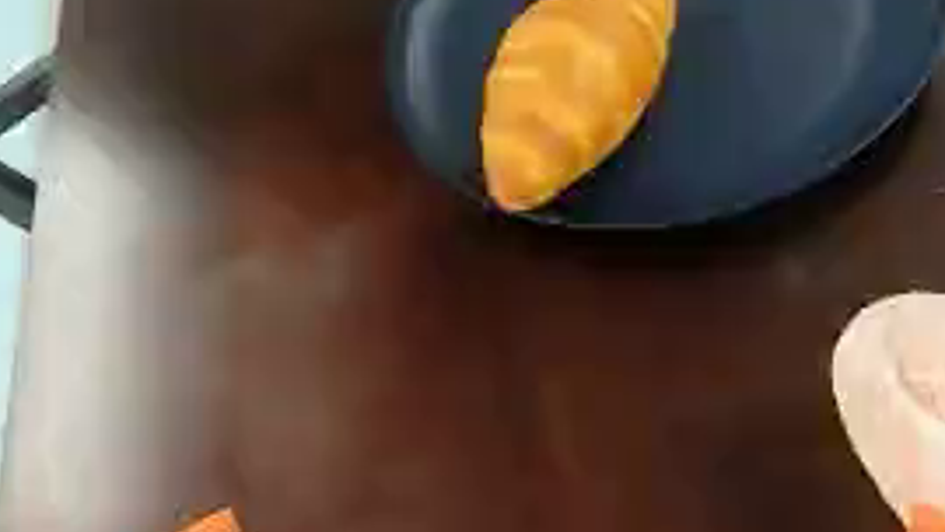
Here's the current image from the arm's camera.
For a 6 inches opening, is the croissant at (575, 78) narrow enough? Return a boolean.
true
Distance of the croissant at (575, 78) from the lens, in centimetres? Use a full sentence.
In this image, the depth of the croissant at (575, 78) is roughly 32.8 centimetres.
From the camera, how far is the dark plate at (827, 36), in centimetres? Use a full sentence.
From where the picture was taken, the dark plate at (827, 36) is about 37.1 centimetres away.
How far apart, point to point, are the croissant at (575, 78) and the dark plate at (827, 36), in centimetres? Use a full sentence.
As the crow flies, the croissant at (575, 78) to the dark plate at (827, 36) is 12.5 centimetres.
